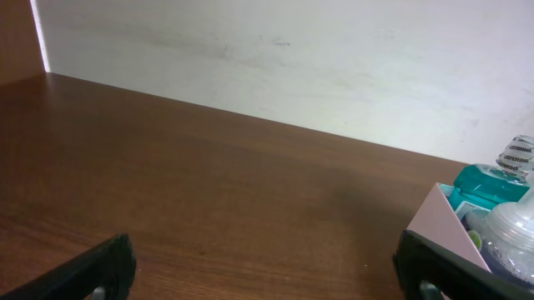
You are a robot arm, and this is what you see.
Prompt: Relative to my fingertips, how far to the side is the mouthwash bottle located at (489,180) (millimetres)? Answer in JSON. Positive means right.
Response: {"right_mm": 233}

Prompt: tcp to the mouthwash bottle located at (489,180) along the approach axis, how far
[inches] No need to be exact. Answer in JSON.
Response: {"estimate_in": 7}

